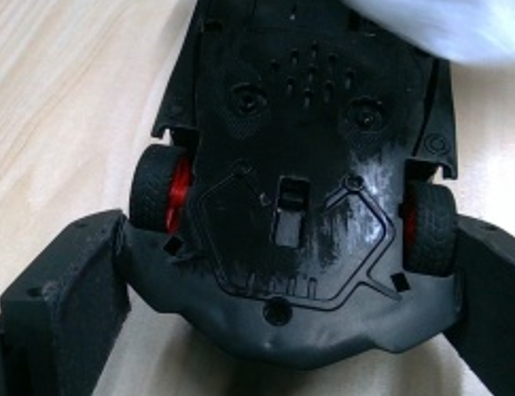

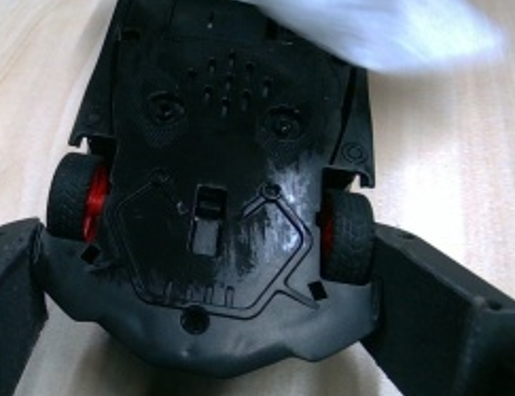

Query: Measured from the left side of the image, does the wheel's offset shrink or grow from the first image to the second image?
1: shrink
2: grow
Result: 1: shrink
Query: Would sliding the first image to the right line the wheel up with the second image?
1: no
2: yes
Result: 1: no
